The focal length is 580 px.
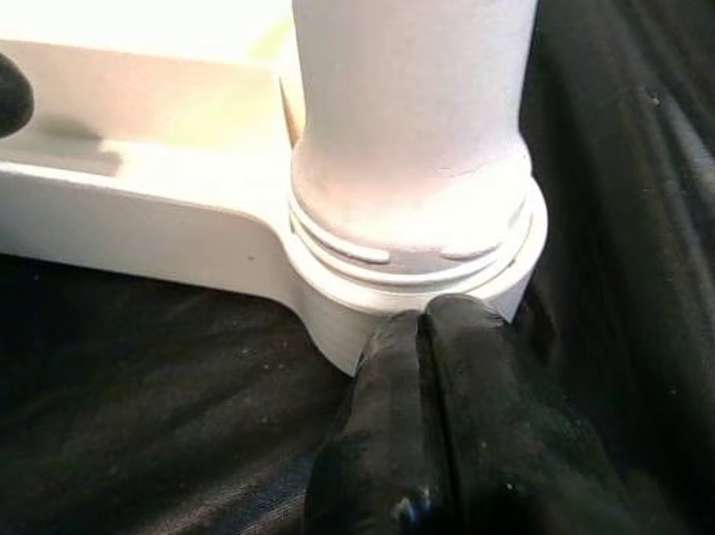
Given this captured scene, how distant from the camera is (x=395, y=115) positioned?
8.0cm

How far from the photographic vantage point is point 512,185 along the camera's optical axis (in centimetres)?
9.7

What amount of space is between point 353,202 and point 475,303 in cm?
2.6

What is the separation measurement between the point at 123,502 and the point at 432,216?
0.085 meters

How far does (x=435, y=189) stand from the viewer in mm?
91

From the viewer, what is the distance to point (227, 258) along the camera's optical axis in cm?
12.7

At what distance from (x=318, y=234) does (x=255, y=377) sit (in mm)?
49

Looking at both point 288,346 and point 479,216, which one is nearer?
point 479,216

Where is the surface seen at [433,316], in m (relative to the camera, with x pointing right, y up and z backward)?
(0.011, -0.007, -0.082)

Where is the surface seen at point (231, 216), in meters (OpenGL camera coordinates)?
(-0.025, 0.010, -0.114)

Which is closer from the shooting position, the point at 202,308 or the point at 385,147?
the point at 385,147

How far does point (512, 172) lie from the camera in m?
0.096

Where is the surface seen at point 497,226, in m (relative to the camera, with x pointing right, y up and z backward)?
(0.024, 0.007, -0.097)

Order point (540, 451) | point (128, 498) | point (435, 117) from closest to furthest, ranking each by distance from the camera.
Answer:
point (540, 451) < point (435, 117) < point (128, 498)

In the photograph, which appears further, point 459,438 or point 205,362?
point 205,362

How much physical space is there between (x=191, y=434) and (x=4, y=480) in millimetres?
36

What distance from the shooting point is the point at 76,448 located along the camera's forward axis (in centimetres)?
12.5

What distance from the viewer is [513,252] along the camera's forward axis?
102mm

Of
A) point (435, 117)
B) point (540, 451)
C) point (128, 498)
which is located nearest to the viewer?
point (540, 451)

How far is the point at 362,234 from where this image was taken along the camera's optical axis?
0.094 m

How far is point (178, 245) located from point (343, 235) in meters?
0.049

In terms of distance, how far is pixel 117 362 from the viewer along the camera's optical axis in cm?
13.7
